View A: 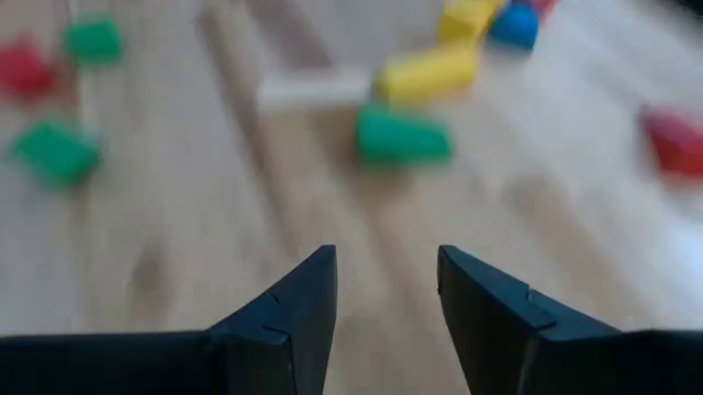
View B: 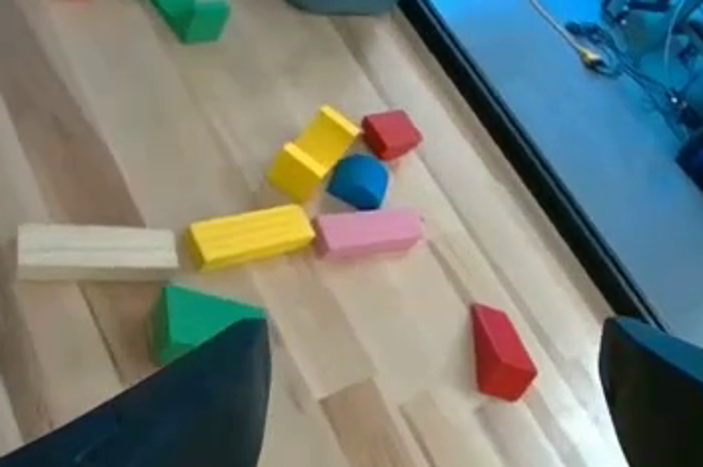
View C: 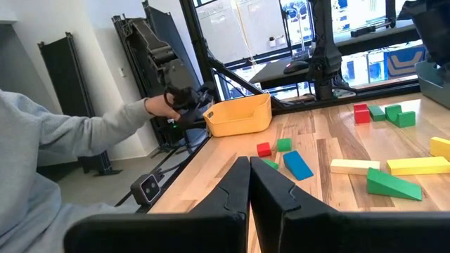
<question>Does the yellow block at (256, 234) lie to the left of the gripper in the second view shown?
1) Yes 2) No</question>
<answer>1</answer>
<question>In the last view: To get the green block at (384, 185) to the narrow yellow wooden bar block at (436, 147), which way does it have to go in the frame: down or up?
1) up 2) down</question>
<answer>1</answer>
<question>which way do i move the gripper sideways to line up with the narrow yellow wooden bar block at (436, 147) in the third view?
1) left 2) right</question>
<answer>2</answer>
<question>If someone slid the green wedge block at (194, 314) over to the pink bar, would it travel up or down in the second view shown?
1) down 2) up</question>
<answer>2</answer>
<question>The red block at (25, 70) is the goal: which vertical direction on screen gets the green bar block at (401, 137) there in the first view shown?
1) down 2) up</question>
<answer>2</answer>
